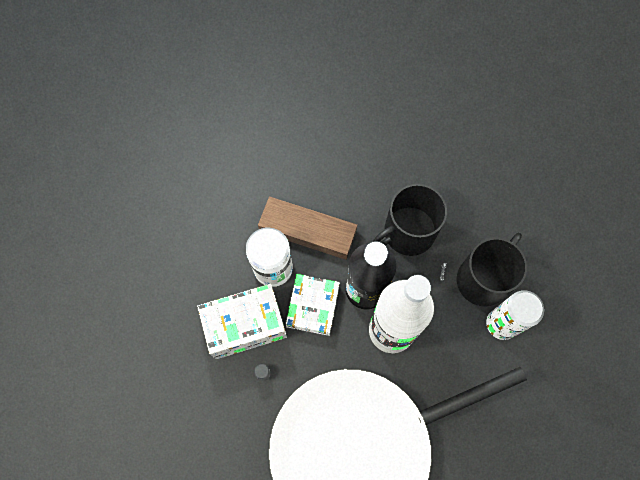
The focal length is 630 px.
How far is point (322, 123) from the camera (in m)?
1.154
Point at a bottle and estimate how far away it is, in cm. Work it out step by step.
Location: (369, 274)
Edges: (348, 272), (392, 278)
Size in pixels = √((392 - 348)² + (278 - 272)²) = 44 px
Actual size ≈ 6.3 cm
Distance from the camera = focal length · actual size / size in pixels = 630 · 6.3 / 44 = 90.2 cm
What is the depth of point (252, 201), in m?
1.108
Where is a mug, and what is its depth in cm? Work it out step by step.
Location: (414, 218)
Edges: (399, 252), (429, 187)
Size in pixels = √((429 - 399)² + (252 - 187)²) = 72 px
Actual size ≈ 12.3 cm
Distance from the camera = focal length · actual size / size in pixels = 630 · 12.3 / 72 = 107.6 cm
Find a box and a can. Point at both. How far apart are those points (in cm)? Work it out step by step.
Box: at (241, 321), depth ≈ 97.7 cm
Can: at (269, 256), depth ≈ 95.0 cm
Difference across the image ≈ 11.1 cm
Depth difference = 97.7 - 95.0 = 2.7 cm
Total distance = √(difference across the image² + depth difference²) = √(11.1² + 2.7²) = 11.4 cm
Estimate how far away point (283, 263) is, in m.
0.958
